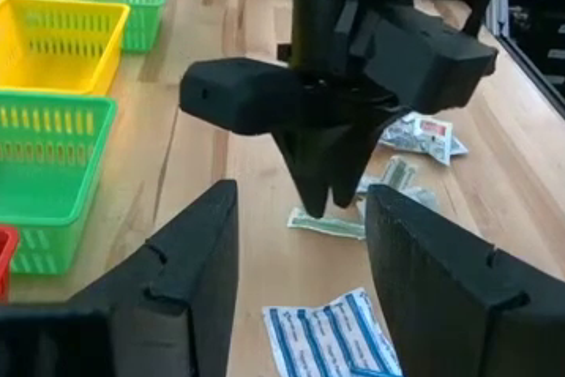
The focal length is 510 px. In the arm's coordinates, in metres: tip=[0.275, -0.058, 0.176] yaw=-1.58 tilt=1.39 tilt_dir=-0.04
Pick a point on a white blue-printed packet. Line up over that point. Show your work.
White blue-printed packet: pixel (332, 349)
Spot straight below the gripper: below the picture
Offset right in the picture ~ 0.050 m
Offset up in the picture ~ 0.084 m
Picture right, in the arm's axes = (cos(yaw), sin(yaw)) = (cos(-1.58), sin(-1.58)) = (-0.009, -1.000)
Picture up, in the arm's axes = (-sin(yaw), cos(yaw)) = (1.000, -0.009)
Move = offset right * picture right + offset up * picture up = 0.050 * (-0.009, -1.000) + 0.084 * (1.000, -0.009) = (0.084, -0.051) m
Goal = tip + move = (0.275, -0.058) + (0.084, -0.051) = (0.359, -0.109) m
Length of the move = sqrt(0.084**2 + (-0.051)**2) = 0.098 m
Already lined up (within 0.02 m)? 0.098 >= 0.02, so no
